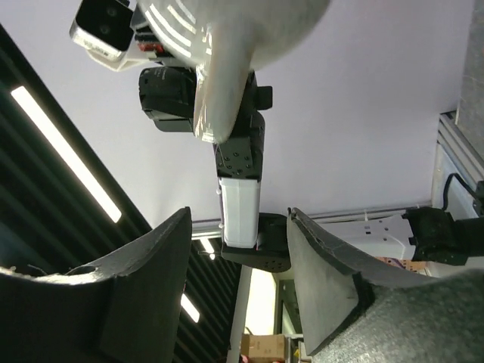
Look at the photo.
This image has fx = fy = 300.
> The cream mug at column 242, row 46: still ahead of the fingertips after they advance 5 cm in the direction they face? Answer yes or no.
No
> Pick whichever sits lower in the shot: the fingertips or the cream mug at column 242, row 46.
The fingertips
